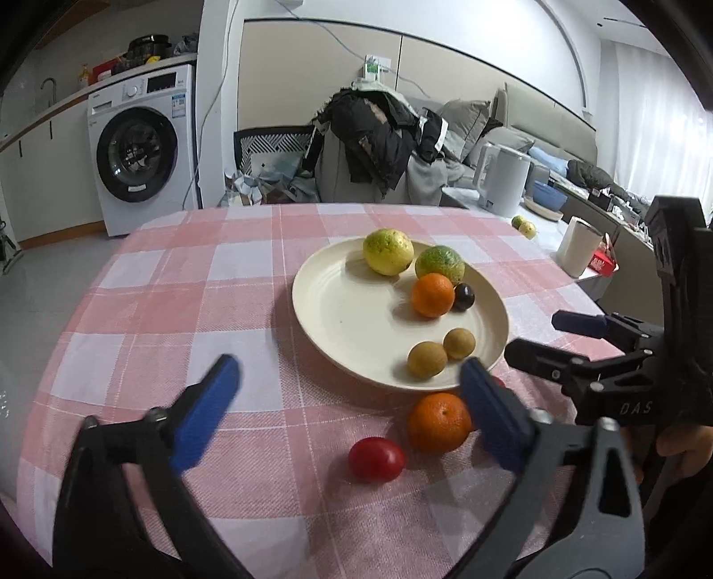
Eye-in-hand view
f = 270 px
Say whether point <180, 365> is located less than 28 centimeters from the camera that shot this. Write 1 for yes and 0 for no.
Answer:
1
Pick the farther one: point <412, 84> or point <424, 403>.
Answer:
point <412, 84>
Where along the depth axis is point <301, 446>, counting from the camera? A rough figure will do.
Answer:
around 15 centimeters
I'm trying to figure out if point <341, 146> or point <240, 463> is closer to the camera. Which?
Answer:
point <240, 463>
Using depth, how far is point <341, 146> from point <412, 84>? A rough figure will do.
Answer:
around 114 centimeters
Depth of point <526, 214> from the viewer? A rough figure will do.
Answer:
around 88 centimeters
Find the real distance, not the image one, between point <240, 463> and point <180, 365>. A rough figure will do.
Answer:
around 9 centimeters
